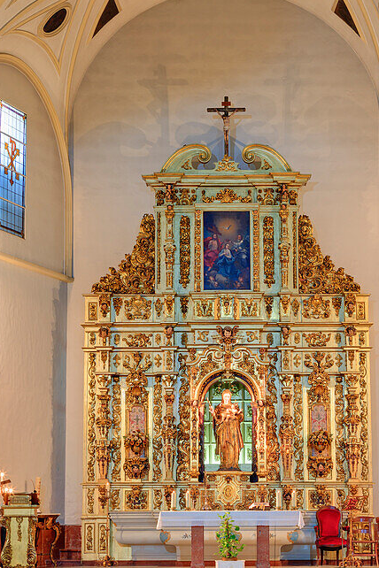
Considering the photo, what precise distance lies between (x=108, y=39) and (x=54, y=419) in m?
7.87

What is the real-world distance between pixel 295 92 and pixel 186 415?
703 cm

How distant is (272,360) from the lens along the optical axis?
21037 mm

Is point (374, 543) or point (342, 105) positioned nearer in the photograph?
point (374, 543)

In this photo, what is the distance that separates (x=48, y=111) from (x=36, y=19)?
2.43 meters

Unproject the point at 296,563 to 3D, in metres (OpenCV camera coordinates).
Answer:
(1.94, 5.07, 20.02)

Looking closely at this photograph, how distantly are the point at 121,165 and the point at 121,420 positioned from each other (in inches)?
208

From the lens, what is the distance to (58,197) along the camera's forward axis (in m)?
22.1

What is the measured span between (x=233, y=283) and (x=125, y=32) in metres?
5.85

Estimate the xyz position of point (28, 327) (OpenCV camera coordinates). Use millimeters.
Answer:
(-2988, 814, 20599)

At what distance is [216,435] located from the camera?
68.1 ft

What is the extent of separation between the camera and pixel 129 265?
21.5 metres

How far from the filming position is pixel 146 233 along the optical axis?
70.9 ft

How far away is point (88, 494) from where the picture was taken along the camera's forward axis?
20414 mm

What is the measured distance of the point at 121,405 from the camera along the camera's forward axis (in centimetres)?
2098

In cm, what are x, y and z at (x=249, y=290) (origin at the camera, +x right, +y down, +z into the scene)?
(116, 13, 2128)

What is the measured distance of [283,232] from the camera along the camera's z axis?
2128cm

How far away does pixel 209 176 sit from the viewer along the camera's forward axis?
70.3ft

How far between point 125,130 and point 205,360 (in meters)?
5.14
